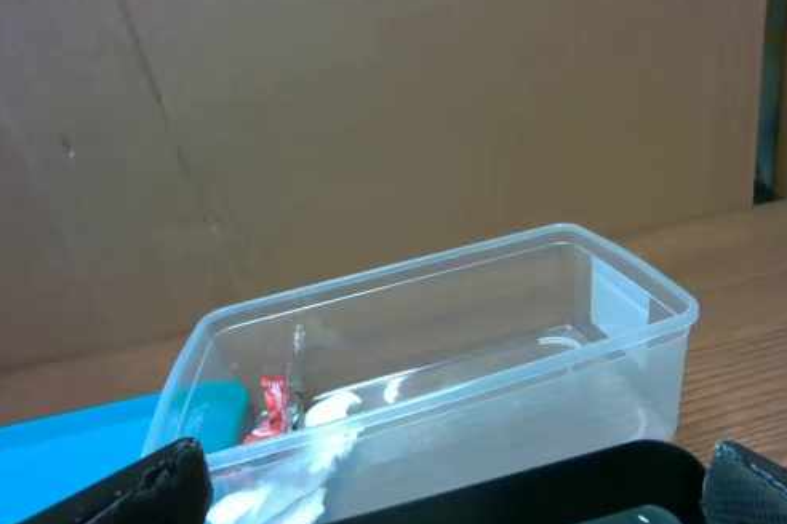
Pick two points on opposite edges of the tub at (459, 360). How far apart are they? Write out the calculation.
Physical size ≈ 30.9 cm
Edges: (144, 446), (697, 311)
Size in pixels = √((697 - 144)² + (446 - 311)²) = 569 px
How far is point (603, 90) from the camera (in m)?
0.584
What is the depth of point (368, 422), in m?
0.256
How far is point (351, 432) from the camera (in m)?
0.256
